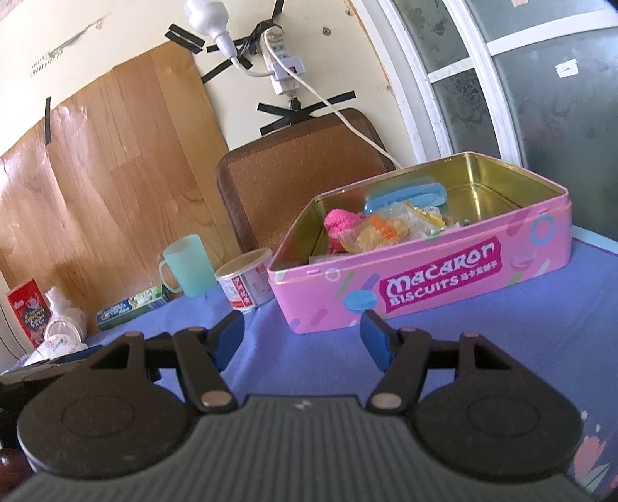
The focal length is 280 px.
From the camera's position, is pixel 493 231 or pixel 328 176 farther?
pixel 328 176

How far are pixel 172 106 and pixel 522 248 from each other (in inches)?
24.15

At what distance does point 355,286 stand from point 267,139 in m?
0.416

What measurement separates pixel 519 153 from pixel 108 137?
772 mm

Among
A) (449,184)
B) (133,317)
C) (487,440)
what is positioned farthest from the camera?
(133,317)

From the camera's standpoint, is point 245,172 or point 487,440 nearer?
point 487,440

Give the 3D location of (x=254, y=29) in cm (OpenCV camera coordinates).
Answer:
(-9.6, -45.5, 47.1)

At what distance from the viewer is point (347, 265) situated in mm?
221

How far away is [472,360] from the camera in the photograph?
67 millimetres

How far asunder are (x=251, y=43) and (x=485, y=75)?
1.471 ft

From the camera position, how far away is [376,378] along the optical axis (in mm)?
180

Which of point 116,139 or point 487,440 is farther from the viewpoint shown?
point 116,139

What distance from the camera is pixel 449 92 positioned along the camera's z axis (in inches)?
18.63

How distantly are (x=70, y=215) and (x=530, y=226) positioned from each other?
30.81 inches

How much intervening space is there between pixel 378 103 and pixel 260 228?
0.391 metres

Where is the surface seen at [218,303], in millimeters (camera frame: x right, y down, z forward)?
(-121, 84, 412)

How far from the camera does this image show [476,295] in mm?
209

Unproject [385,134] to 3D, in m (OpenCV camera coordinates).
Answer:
(0.195, -0.259, 0.606)

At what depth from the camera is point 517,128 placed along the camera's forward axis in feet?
1.076

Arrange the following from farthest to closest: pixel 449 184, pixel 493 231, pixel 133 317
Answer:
pixel 133 317 > pixel 449 184 > pixel 493 231

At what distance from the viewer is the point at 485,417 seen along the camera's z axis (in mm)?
44

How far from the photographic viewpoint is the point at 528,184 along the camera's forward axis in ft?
0.788

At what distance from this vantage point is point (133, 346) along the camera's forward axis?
0.244ft
